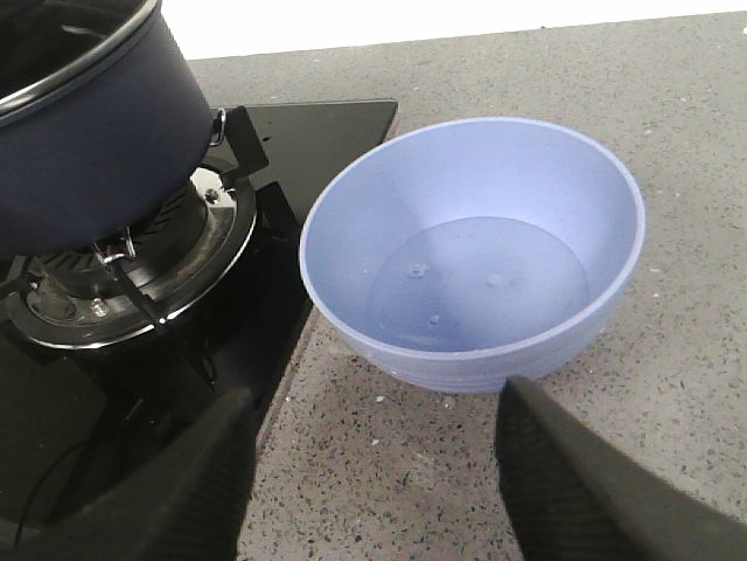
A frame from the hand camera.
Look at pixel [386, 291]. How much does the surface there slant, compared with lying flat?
~17 degrees.

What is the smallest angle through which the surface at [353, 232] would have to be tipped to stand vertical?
~15 degrees.

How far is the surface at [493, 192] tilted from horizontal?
~66 degrees.

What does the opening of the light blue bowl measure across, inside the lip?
~14.2 cm.

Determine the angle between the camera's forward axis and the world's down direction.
~43 degrees.

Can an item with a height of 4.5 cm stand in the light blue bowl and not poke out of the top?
Yep.

